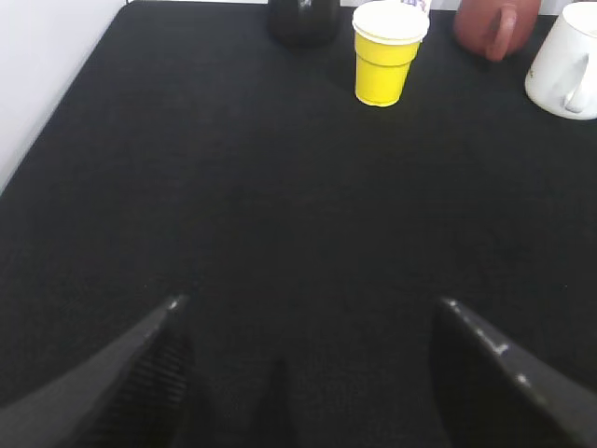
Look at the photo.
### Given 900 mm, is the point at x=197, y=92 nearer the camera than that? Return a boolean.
True

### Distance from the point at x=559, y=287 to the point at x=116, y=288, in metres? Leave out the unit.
0.312

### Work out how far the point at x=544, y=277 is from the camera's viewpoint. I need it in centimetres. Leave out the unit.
33.4

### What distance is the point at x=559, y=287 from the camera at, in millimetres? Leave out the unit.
329

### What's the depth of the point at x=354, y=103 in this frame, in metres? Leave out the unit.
0.473

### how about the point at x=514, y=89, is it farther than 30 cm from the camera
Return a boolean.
True

